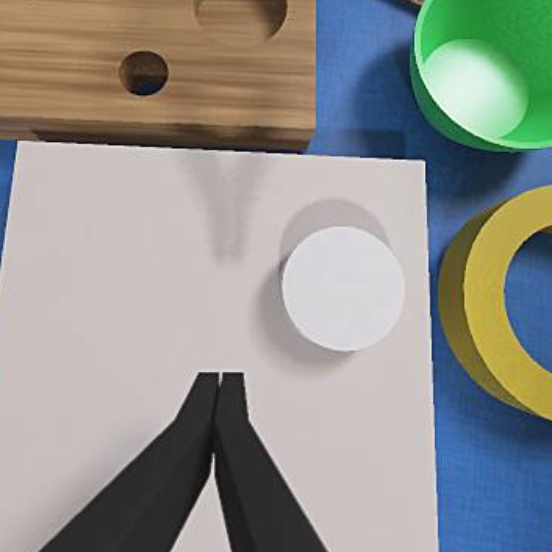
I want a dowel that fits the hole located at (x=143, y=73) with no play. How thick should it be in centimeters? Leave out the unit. 2.4
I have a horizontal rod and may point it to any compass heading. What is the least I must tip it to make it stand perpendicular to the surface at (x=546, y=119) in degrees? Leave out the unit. 29
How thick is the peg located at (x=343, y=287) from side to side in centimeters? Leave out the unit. 5.2
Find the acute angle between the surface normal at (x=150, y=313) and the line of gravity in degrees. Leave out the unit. 0
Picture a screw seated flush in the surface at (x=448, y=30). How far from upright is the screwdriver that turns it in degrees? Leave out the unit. 58
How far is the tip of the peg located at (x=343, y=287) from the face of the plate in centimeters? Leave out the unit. 1.5
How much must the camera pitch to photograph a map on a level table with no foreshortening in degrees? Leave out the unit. 8
